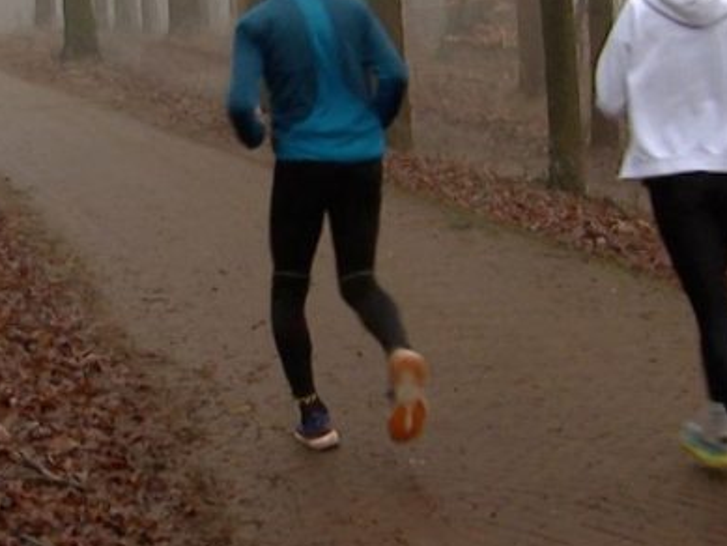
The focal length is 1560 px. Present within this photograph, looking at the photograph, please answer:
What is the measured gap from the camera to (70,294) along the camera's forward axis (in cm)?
968

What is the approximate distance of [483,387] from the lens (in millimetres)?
7156

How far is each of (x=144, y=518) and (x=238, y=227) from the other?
19.9 feet

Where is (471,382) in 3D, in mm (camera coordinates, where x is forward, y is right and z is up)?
(7255, 507, -502)

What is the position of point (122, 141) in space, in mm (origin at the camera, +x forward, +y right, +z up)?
(16867, -2529, 1413)

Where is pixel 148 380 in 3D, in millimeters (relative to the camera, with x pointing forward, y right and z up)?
(7612, -1001, -498)

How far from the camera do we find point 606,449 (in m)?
6.15

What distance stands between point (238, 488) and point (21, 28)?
3920 cm

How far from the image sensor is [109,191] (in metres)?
13.5

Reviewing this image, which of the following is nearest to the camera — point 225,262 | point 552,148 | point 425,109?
point 225,262

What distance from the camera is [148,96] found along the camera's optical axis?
69.7ft

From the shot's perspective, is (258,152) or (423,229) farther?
(258,152)

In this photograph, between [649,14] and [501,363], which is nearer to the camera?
[649,14]

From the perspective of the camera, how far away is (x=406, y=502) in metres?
5.67

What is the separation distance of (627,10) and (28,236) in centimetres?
709

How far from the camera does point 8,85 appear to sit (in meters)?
24.0

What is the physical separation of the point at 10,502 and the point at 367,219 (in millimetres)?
1585

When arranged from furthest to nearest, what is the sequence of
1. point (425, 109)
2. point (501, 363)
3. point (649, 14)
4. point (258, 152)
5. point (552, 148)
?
point (425, 109)
point (258, 152)
point (552, 148)
point (501, 363)
point (649, 14)

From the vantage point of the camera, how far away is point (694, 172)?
16.9 feet

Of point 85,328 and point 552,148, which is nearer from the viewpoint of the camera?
point 85,328

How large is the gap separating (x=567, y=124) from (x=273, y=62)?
8.09 meters

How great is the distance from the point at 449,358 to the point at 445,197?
17.1 ft

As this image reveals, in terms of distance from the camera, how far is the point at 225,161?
1522 centimetres
